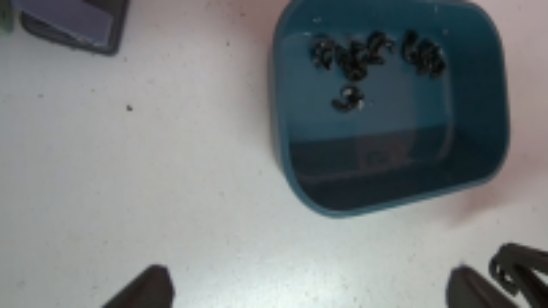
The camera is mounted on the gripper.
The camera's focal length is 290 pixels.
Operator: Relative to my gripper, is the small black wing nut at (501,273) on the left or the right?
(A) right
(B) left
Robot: A
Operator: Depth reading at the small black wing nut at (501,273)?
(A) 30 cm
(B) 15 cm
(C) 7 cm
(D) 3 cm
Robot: A
